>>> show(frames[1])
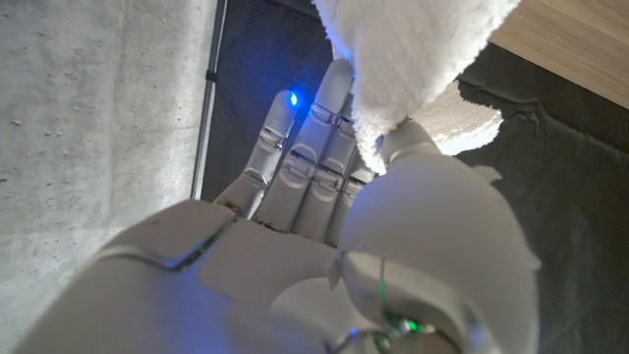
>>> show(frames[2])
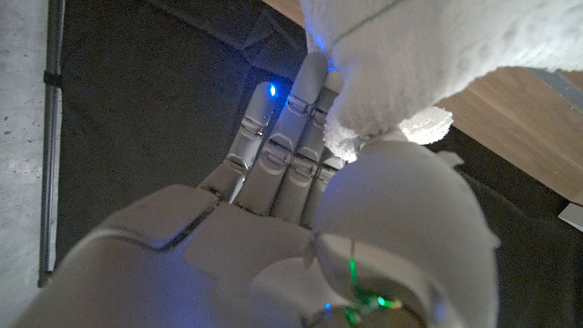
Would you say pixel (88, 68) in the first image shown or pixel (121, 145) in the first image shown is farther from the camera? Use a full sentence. Between pixel (121, 145) in the first image shown and pixel (88, 68) in the first image shown, the one that lies farther from the camera is pixel (121, 145) in the first image shown.
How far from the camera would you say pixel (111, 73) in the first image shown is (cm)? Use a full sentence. The distance from the camera to pixel (111, 73) in the first image shown is 45.8 centimetres.
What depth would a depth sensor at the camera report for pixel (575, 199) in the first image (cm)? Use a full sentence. The range from the camera to pixel (575, 199) in the first image is 50.1 centimetres.
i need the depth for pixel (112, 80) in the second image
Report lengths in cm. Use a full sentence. The scene depth at pixel (112, 80) in the second image is 42.9 centimetres.
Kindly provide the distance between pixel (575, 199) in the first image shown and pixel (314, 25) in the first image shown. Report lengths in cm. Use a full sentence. The straight-line distance between pixel (575, 199) in the first image shown and pixel (314, 25) in the first image shown is 71.2 centimetres.
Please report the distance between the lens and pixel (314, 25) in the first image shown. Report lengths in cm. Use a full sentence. Pixel (314, 25) in the first image shown is at a depth of 52.7 centimetres.
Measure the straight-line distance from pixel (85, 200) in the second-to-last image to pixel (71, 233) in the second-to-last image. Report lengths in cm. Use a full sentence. The real-world distance between pixel (85, 200) in the second-to-last image and pixel (71, 233) in the second-to-last image is approximately 8.4 centimetres.
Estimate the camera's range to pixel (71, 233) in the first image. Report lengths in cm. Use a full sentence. The camera is separated from pixel (71, 233) in the first image by 52.2 centimetres.
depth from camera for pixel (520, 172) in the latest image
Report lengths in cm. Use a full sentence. The distance between the lens and pixel (520, 172) in the latest image is 48.7 centimetres.
